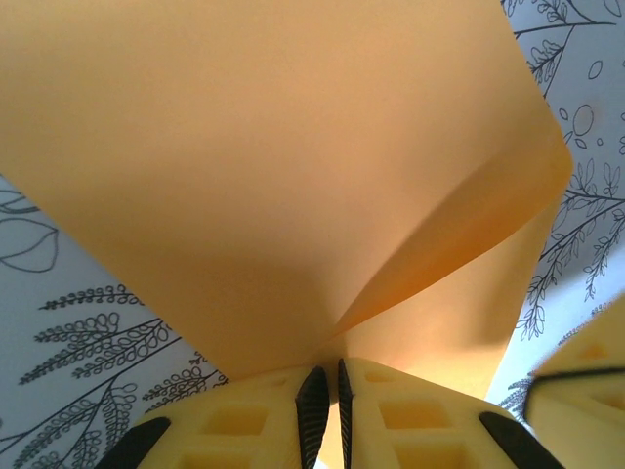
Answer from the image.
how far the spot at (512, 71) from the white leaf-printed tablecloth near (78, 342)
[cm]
About 11.2 centimeters
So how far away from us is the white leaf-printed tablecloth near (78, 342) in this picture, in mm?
About 67 millimeters
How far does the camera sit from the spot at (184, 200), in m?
About 0.068 meters
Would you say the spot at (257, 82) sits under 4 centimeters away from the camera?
No
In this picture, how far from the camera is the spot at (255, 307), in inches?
About 3.1 inches
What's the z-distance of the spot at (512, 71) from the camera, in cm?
About 9.4 centimeters
